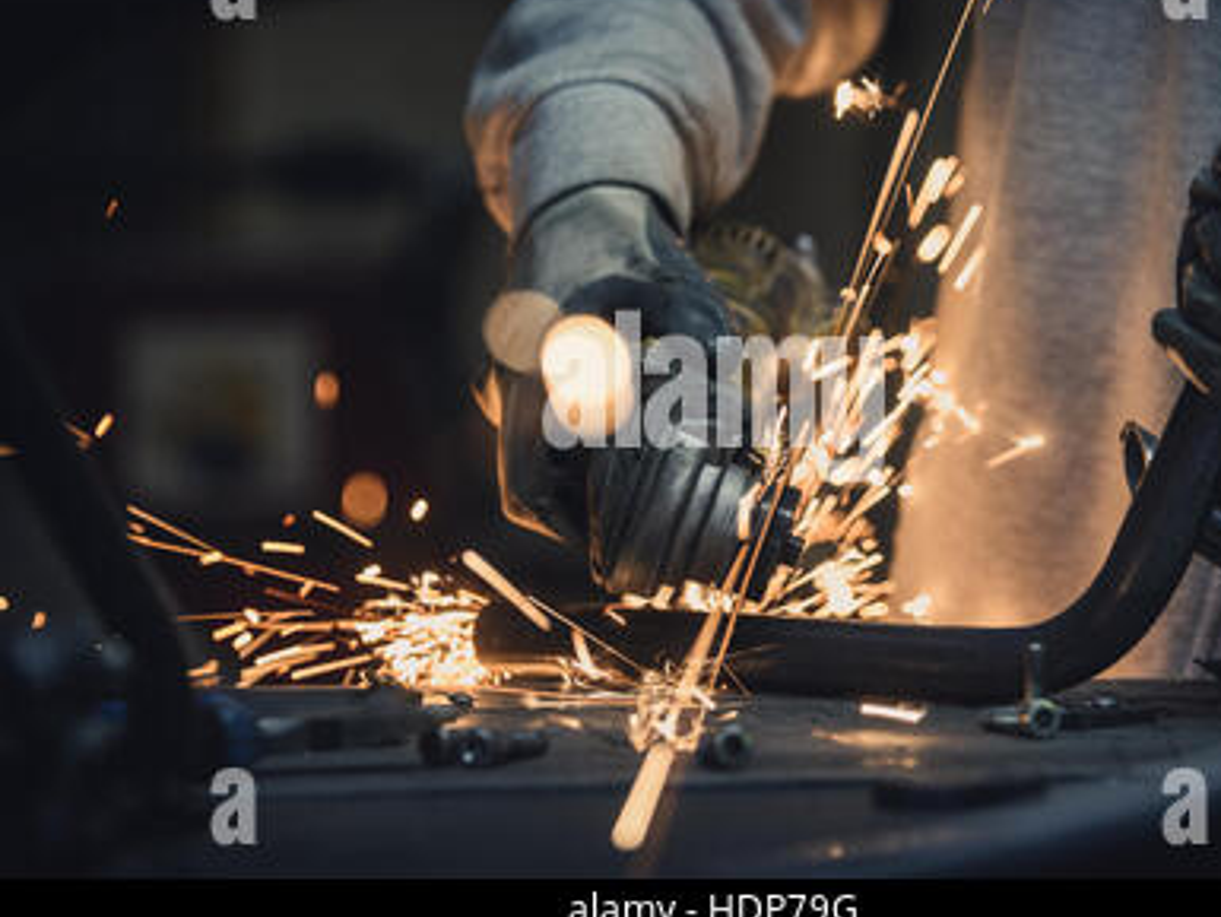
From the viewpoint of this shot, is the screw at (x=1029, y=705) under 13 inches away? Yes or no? no
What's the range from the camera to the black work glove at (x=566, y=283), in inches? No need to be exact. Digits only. 35
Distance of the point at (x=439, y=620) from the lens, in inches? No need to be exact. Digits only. 36
